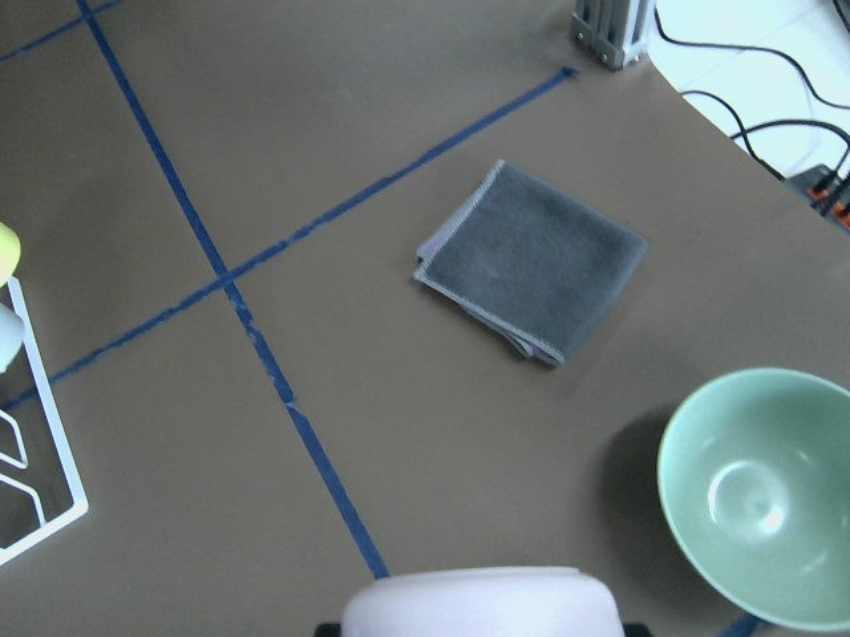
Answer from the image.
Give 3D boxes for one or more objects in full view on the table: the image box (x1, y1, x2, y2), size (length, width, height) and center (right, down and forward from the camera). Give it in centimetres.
- gray folded cloth: [413, 161, 647, 365], [14.0, 12.1, 1.7], [7.6, -4.4, 45.7] cm

